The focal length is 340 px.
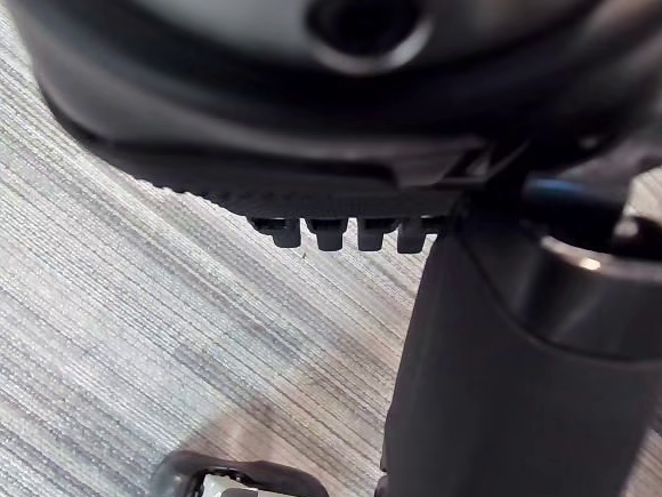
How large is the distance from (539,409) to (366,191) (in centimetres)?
4.2

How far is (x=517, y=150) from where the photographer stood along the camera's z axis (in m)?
0.05

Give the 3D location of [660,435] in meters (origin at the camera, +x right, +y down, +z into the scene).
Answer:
(0.496, 0.282, 0.466)

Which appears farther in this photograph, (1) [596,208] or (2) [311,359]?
(2) [311,359]

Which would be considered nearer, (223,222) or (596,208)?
(596,208)

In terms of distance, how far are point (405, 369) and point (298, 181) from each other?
39 millimetres

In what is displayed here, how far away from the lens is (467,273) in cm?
4.9

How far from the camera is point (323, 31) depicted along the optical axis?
1.65 inches

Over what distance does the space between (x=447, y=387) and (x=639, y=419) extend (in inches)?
0.90

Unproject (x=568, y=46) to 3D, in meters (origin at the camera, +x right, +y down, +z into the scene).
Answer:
(0.028, -0.024, 0.040)

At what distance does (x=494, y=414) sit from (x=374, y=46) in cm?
5.0

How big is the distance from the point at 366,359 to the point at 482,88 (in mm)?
396

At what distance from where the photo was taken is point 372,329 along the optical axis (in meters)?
0.42

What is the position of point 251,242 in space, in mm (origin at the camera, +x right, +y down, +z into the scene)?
(-97, -6, 422)

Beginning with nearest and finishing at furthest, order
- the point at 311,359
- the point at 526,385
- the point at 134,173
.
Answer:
the point at 526,385
the point at 134,173
the point at 311,359

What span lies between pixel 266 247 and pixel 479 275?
1.277 feet

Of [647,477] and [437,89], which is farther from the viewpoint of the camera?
[647,477]

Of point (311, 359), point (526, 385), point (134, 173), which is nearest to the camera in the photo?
point (526, 385)

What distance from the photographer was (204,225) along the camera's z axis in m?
0.42

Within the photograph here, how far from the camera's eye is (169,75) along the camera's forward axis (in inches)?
1.83

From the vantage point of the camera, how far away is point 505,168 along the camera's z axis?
5.2cm

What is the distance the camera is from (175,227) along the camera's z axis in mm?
411

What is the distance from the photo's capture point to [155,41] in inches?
1.73
